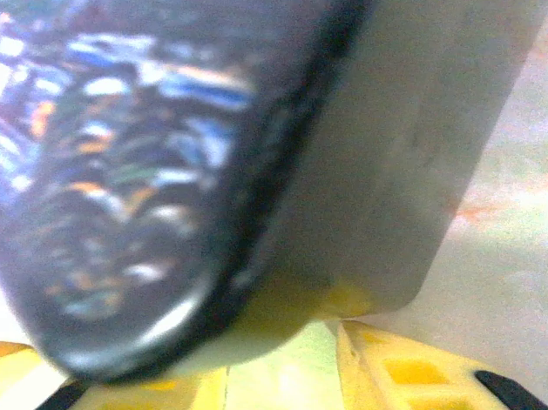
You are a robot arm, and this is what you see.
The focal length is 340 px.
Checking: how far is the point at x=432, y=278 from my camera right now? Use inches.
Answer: 3.5 inches
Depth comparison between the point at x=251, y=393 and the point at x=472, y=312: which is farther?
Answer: The point at x=251, y=393
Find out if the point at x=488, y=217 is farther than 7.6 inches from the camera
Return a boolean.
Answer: False
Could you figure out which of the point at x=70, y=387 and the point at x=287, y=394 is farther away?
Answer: The point at x=287, y=394
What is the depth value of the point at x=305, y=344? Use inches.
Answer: 4.0 inches
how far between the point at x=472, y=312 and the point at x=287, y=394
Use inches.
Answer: 2.3 inches
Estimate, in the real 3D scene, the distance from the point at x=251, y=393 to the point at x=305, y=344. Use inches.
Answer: 1.0 inches
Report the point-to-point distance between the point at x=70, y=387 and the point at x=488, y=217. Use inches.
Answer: 3.9 inches
